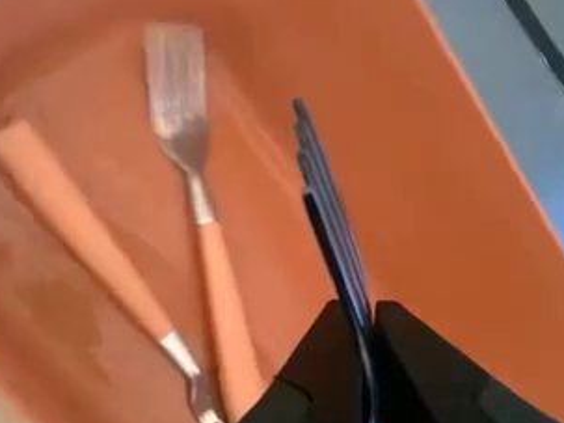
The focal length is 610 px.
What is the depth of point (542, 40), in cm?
162.5
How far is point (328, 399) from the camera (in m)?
0.071
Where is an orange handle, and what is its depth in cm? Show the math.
Position in the image: (26, 157)
Edge pixels: (4, 127), (159, 341)
Size in the image = √((159 − 4)² + (341 − 127)²) = 264 px
True size ≈ 10.8 cm
Depth = focal length × true size / size in the image = 610 × 10.8 / 264 = 25.0 cm
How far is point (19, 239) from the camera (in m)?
0.247
